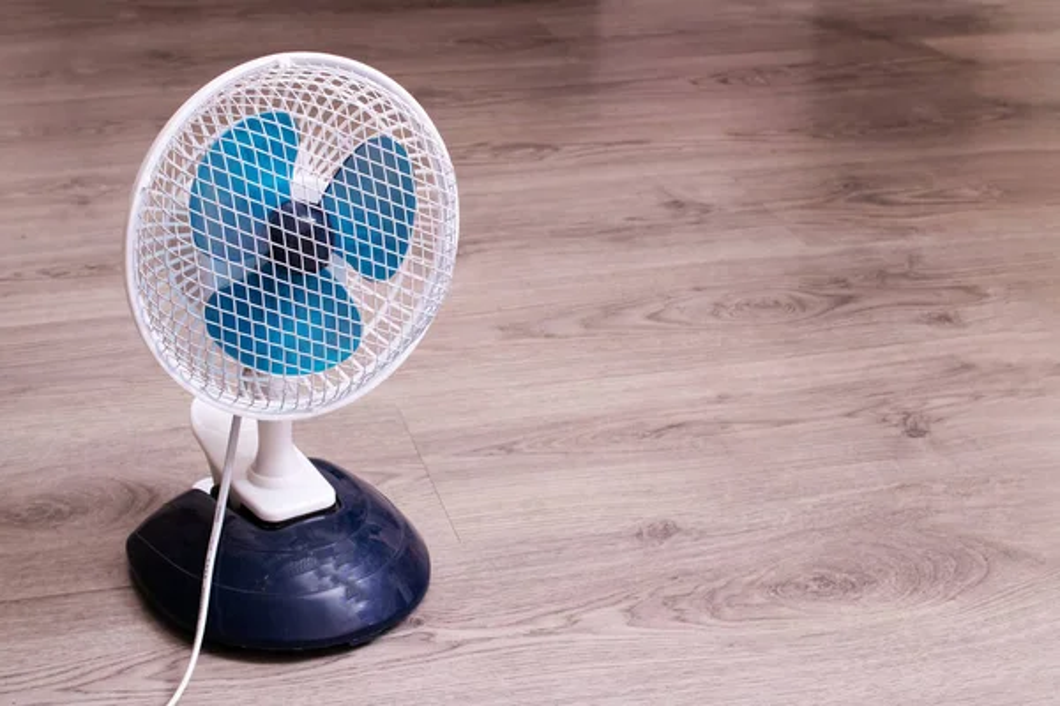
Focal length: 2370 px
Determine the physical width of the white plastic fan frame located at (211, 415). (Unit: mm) 150 millimeters
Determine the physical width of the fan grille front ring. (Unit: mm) 176 millimeters
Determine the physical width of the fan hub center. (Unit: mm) 36 millimeters
